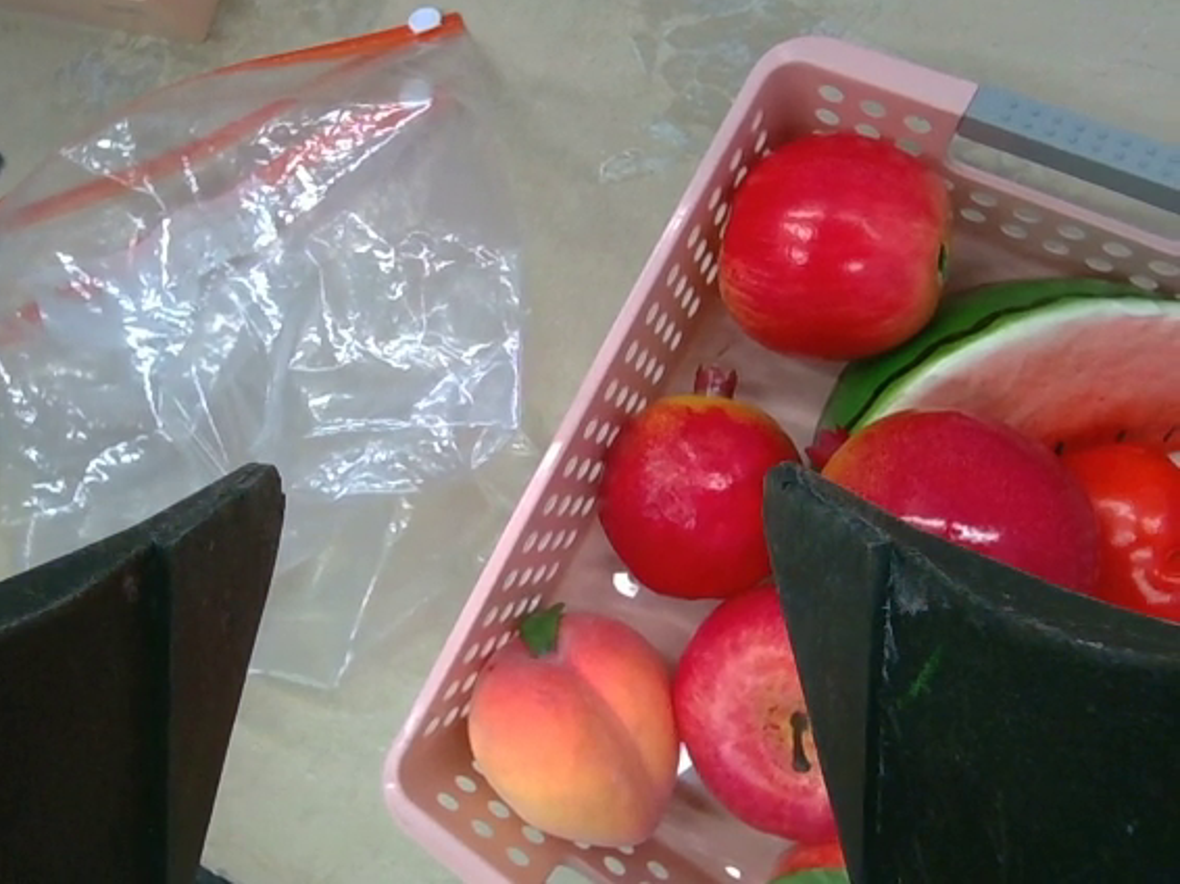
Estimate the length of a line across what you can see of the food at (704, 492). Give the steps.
Actual span ≈ 7.1 cm
Edges: (624, 560), (781, 429)
Span in the image = √((781 − 624)² + (560 − 429)²) = 204 px
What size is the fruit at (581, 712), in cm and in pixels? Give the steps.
Actual span ≈ 7.3 cm
Edges: (542, 831), (613, 619)
Span in the image = √((613 − 542)² + (831 − 619)²) = 224 px
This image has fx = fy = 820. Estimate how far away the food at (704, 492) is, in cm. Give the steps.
Depth = focal length × actual span ÷ span in the image = 820 × 7.1 ÷ 204 = 28.5 cm
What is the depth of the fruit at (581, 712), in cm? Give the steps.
Depth = focal length × actual span ÷ span in the image = 820 × 7.3 ÷ 224 = 26.7 cm
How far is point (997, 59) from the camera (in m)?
0.32
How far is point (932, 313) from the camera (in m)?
0.27
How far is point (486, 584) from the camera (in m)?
0.27
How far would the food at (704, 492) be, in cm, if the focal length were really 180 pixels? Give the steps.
Depth = focal length × actual span ÷ span in the image = 180 × 7.1 ÷ 204 = 6.3 cm
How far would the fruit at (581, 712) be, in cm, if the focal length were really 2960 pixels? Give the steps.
Depth = focal length × actual span ÷ span in the image = 2960 × 7.3 ÷ 224 = 96.5 cm
